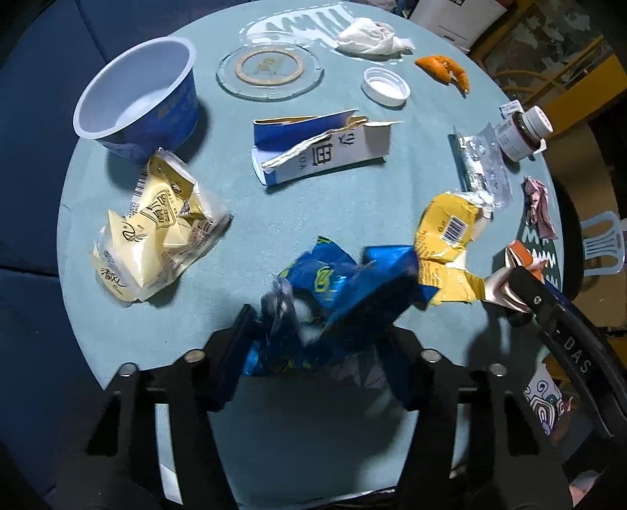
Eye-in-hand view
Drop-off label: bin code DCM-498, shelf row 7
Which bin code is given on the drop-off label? DCM-498
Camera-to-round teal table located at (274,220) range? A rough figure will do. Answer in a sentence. In this image, the depth of the round teal table located at (274,220) is roughly 13 centimeters.
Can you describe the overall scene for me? A round, pale blue-green table is scattered with crumpled wrappers, a torn box, a tub, a clear round lid and a small bottle. A black two-fingered gripper reaches in from the bottom, around a shiny blue wrapper.
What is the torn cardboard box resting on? The round table
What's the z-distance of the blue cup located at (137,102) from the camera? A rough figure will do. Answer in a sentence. The distance from the camera to the blue cup located at (137,102) is 12 centimeters.
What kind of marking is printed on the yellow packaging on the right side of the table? It has a black-and-white striped barcode on a white patch.
